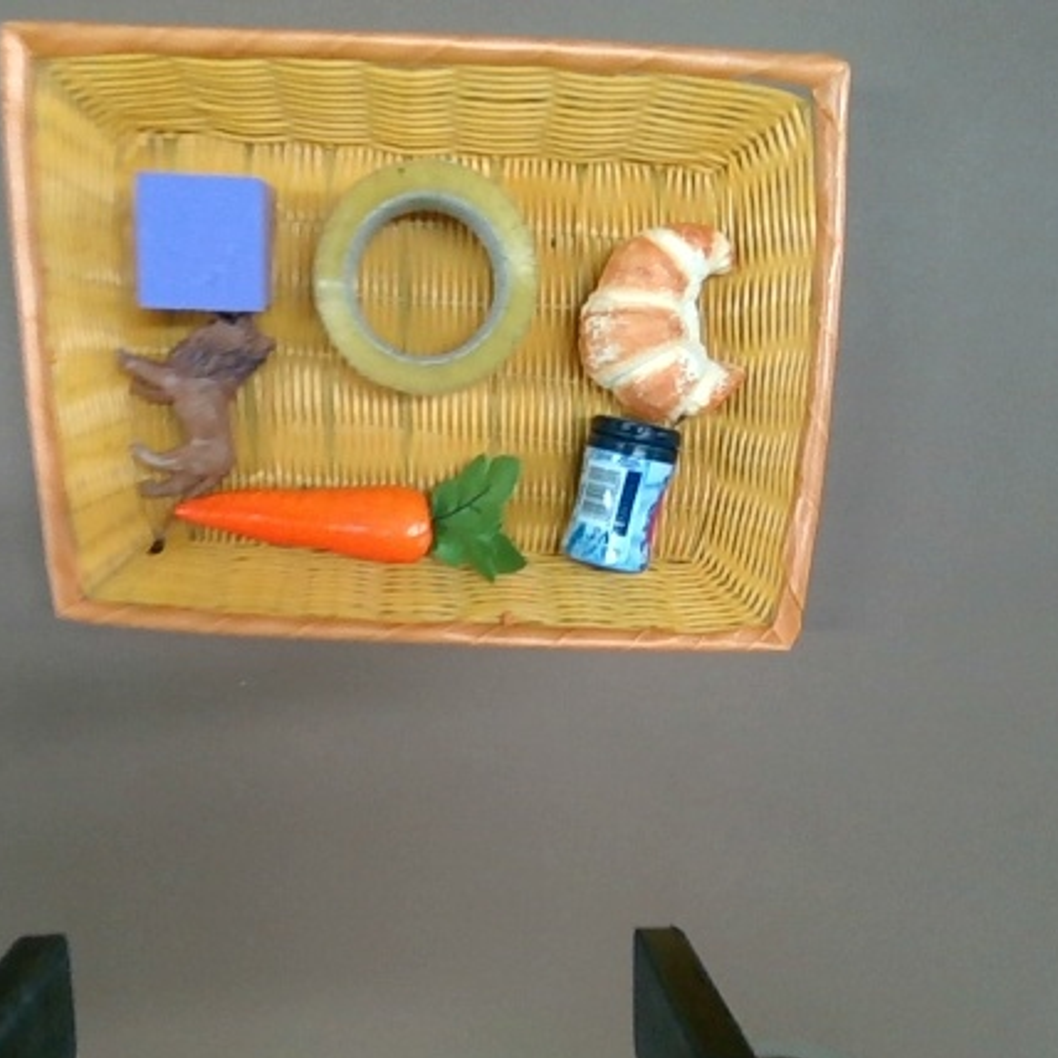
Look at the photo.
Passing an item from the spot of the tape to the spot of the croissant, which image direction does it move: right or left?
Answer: Right.
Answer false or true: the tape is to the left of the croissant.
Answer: True.
